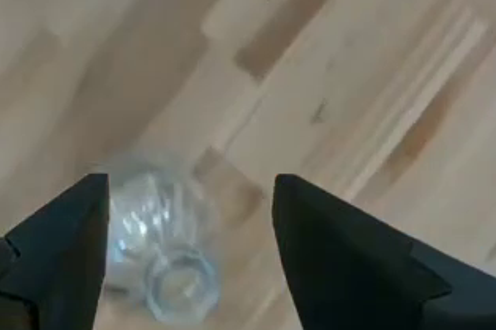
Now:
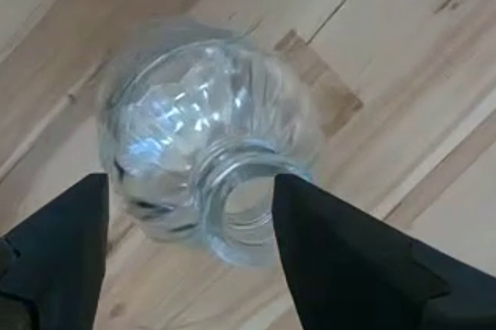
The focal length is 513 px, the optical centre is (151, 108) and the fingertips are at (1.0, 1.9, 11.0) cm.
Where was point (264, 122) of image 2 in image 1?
[183, 228]
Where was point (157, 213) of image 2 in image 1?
[120, 295]
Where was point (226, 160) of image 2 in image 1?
[162, 256]
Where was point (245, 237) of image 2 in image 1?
[180, 306]
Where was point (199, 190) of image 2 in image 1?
[145, 277]
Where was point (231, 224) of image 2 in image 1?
[169, 297]
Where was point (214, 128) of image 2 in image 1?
[152, 235]
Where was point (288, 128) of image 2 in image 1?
[200, 229]
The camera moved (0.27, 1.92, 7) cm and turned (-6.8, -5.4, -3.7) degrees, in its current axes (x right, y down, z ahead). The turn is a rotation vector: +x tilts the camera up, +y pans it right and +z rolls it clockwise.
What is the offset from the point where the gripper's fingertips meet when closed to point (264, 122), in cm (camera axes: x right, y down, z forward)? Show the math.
Match in image 1: (183, 228)
Lens distortion: small
Without the rotation = (183, 228) rotated by (6.8, 5.4, 3.7) degrees = (225, 169)
Parallax in y = 169 − 122 = 47 px
Pixels from centre = 169 − 108 = 61 px
Depth = (focal length × move down − pixels from centre × move ahead) / parallax = (513 × 1.92 − 61 × 7) / 47 = (984.96 − 427) / 47 = 557.96 / 47 = 11.9 cm
Right of the camera = (x − centre x) × depth / focal length = (264 − 151) × 11.9 / 513 = 2.6 cm
Down from the camera = (y − centre y) × depth / focal length = (122 − 108) × 11.9 / 513 = 0.3 cm
From the fingertips = (right, down, depth) − fingertips = (2.6, 0.3, 11.9) − (1.0, 1.9, 11.0) = (1.6, -1.6, 0.9) cm
Between the fingers? maybe
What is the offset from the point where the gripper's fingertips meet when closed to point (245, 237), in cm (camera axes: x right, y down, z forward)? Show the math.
Match in image 1: (180, 306)
Lens distortion: small
Without the rotation = (180, 306) rotated by (6.8, 5.4, 3.7) degrees = (216, 243)
Parallax in x = 216 − 245 = -29 px
Pixels from centre = 216 − 151 = 65 px
Depth = (focal length × move right − pixels from centre × move ahead) / parallax = (513 × 0.27 − 65 × 7) / (-29) = (138.51 − 455) / (-29) = -316.49 / (-29) = 10.9 cm
Right of the camera = (x − centre x) × depth / focal length = (245 − 151) × 10.9 / 513 = 2.0 cm
Down from the camera = (y − centre y) × depth / focal length = (237 − 108) × 10.9 / 513 = 2.7 cm
From the fingertips = (right, down, depth) − fingertips = (2.0, 2.7, 10.9) − (1.0, 1.9, 11.0) = (1.0, 0.8, -0.1) cm
Between the fingers? yes
